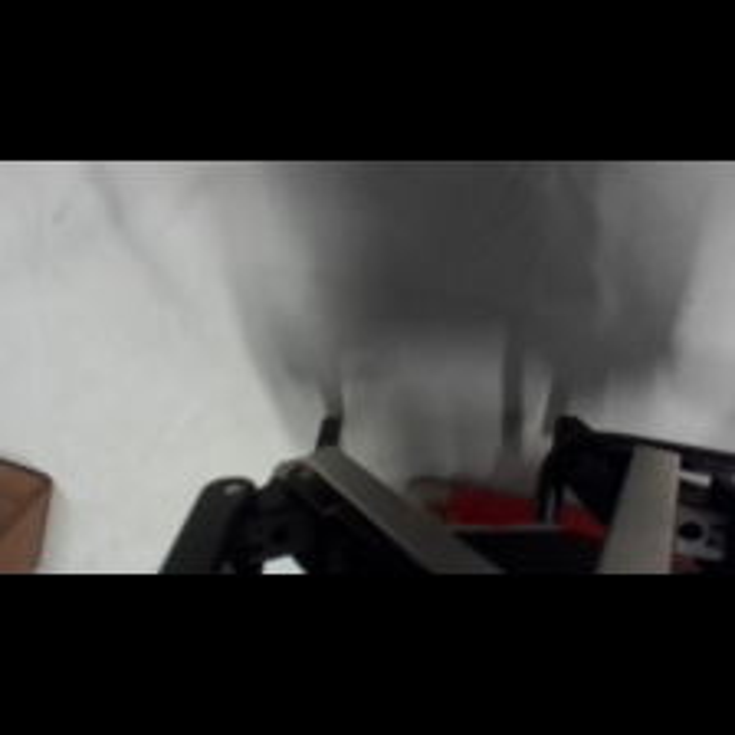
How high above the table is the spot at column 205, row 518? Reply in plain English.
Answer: Its height is 7.3 centimeters.
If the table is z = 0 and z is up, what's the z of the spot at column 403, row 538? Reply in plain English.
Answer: Its height is 8.2 centimeters.
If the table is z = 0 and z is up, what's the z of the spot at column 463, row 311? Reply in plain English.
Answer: It's 0.0 centimeters up.
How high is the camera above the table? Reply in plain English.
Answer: It's 13.1 centimeters up.
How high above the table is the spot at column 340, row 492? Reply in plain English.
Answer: Its height is 6.6 centimeters.
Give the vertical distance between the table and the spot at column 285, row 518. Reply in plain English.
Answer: It's 6.4 centimeters up.
